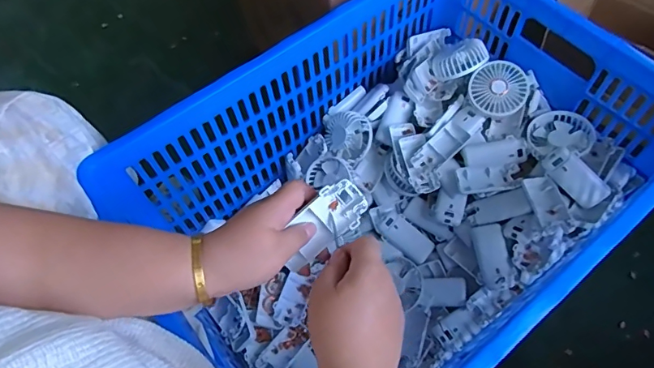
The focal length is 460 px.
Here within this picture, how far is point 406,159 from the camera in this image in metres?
0.726

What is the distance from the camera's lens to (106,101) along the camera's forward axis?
1.122 metres

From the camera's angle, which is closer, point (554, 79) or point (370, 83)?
point (554, 79)

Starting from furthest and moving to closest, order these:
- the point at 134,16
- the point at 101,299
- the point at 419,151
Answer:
1. the point at 134,16
2. the point at 419,151
3. the point at 101,299

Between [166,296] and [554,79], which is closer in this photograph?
[166,296]

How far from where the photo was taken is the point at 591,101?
646 millimetres

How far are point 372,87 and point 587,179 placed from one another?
0.365 metres

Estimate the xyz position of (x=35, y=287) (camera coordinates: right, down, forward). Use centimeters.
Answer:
(-21.0, 7.4, 33.4)

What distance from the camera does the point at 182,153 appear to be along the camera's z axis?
2.114 ft

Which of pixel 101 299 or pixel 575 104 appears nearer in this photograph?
pixel 101 299

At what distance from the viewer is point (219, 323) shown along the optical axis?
70.1 cm

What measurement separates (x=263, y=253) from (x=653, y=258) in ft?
2.541

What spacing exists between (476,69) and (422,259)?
303mm

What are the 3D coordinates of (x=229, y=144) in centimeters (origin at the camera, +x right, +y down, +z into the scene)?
(-14.6, -5.9, 69.4)

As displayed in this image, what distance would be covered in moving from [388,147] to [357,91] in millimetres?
112

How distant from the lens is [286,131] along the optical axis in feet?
2.576

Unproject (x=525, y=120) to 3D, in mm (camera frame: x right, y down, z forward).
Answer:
(298, -96, 696)

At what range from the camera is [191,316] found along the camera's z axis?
19.97 inches

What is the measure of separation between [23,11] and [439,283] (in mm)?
1269

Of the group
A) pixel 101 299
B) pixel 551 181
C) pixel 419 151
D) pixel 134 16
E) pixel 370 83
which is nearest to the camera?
pixel 101 299

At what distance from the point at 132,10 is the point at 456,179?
1.002m

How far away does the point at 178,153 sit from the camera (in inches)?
25.09

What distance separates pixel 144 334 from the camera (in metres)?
0.427
